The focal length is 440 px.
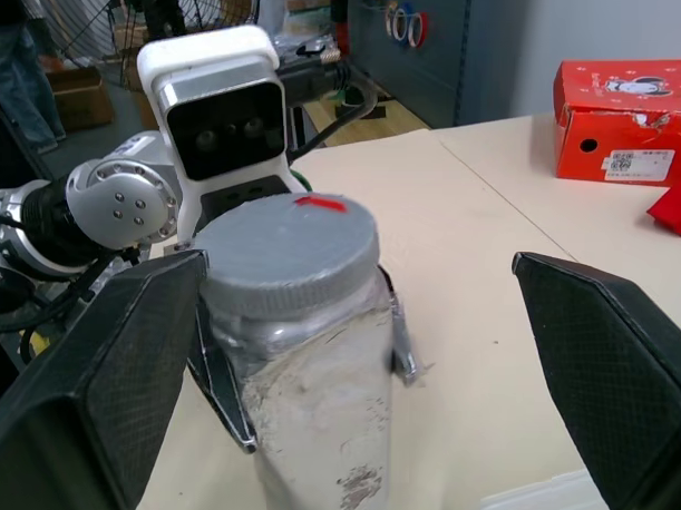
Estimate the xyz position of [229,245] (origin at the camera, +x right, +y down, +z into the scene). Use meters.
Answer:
(-0.030, -0.003, 0.117)

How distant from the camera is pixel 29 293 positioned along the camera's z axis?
0.273m

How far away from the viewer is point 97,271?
0.286 metres

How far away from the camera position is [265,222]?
0.129 metres

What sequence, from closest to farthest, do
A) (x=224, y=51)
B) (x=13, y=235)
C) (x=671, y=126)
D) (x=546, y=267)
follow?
1. (x=546, y=267)
2. (x=224, y=51)
3. (x=13, y=235)
4. (x=671, y=126)

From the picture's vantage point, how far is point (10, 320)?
11.37 inches

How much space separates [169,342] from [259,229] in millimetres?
52

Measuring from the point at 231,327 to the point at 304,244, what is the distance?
27mm

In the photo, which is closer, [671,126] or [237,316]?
[237,316]

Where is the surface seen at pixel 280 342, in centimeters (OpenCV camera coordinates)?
(-1.4, 2.0, 10.1)

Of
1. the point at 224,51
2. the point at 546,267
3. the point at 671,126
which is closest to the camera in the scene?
the point at 546,267

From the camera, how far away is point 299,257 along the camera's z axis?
0.104 metres

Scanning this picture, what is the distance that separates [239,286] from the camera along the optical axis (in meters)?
0.099

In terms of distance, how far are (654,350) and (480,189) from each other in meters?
0.469

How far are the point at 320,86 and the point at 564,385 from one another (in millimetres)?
135

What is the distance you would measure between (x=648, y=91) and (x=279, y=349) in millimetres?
578

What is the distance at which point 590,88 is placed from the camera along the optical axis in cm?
51.9

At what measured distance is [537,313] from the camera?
9.4 cm

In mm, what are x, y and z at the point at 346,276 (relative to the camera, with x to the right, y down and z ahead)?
(1, 5, 101)

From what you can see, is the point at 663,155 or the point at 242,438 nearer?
the point at 242,438

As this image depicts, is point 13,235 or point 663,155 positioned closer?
point 13,235

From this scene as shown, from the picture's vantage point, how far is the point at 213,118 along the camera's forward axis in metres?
0.141

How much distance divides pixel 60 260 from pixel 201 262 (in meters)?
0.211
